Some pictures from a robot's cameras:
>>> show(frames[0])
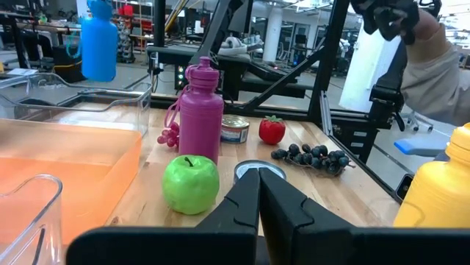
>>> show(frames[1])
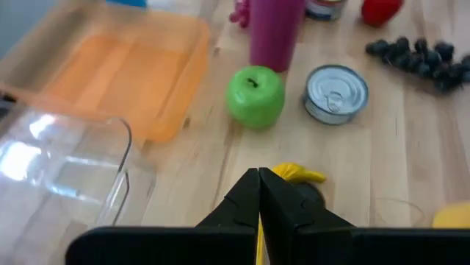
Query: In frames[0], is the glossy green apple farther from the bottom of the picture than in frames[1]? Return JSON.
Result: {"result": "no"}
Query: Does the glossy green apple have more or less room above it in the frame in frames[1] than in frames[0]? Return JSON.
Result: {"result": "less"}
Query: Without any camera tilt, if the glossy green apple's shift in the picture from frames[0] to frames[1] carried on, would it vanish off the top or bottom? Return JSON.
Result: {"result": "top"}
